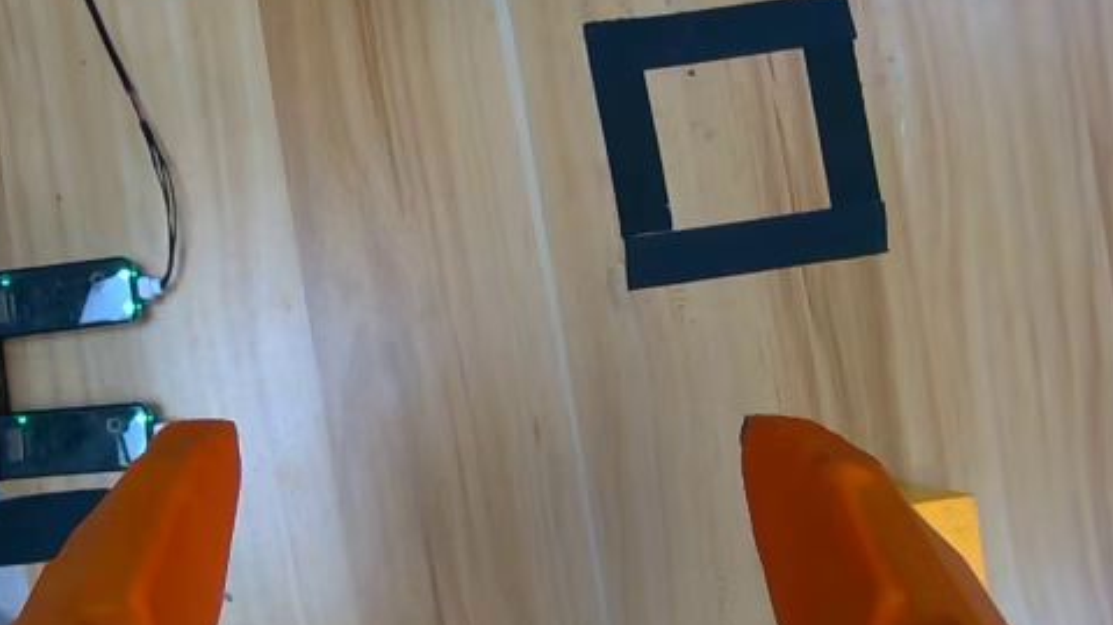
I'd like to know the width of the square. [centimetres]

10.3cm

How far off is the square from whoever took this picture? [centimetres]

34.4cm

